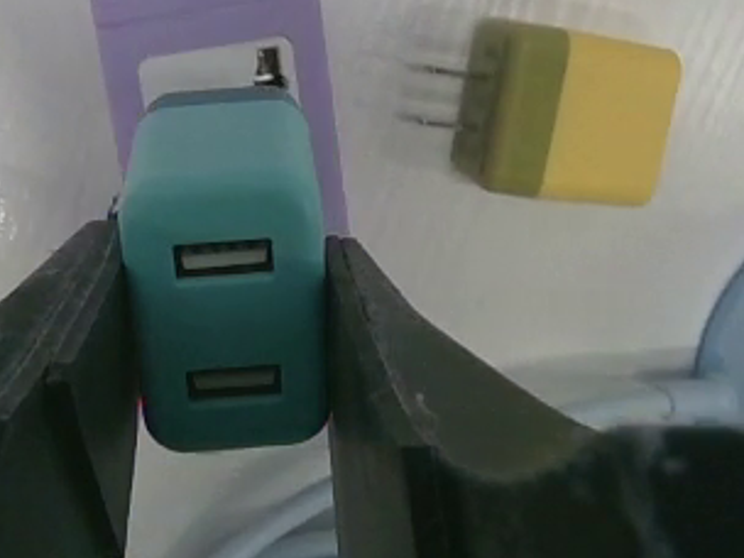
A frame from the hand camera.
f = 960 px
Input: Compared with the spot now at the image centre, does the yellow plug at x=566, y=108 slip out of the picture earlier or later when the camera turns right?
Output: Later
Input: Would cropping away the right half of this picture keep the yellow plug at x=566, y=108 in view?
Output: No
